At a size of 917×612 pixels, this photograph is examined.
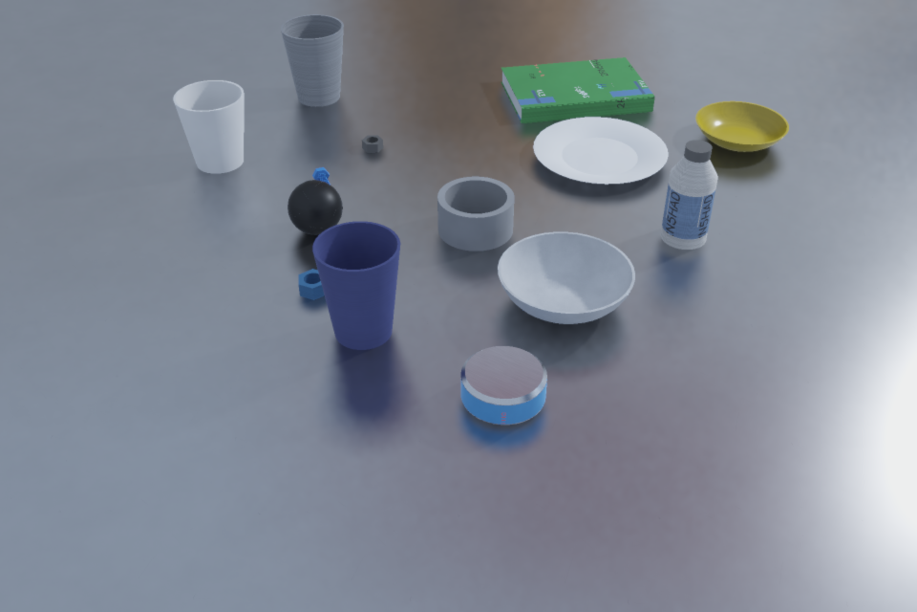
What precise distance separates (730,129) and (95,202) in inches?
34.68

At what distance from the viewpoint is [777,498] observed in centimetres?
88.2

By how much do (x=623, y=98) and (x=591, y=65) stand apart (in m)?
0.12

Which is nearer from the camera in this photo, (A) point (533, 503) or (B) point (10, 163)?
(A) point (533, 503)

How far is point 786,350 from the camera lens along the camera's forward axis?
1.04m

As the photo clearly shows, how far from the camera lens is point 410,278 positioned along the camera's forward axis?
1140mm

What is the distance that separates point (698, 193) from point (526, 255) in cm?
21.2

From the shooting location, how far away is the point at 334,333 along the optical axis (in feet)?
3.45

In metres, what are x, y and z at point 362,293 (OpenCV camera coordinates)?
(-0.096, -0.013, 0.982)

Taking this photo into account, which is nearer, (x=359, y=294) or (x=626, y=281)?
(x=359, y=294)

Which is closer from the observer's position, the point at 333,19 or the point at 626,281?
the point at 626,281

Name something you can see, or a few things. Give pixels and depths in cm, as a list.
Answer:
- ball (314,207): 116.4 cm
- cup (359,290): 97.9 cm

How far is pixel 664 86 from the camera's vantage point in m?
1.53

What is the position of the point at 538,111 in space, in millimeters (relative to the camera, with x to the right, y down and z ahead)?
(116, -283, 1427)

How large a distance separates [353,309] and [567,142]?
20.43 inches

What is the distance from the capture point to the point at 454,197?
4.008 ft

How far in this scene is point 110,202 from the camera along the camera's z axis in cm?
126.9

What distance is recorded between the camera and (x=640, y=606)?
794mm
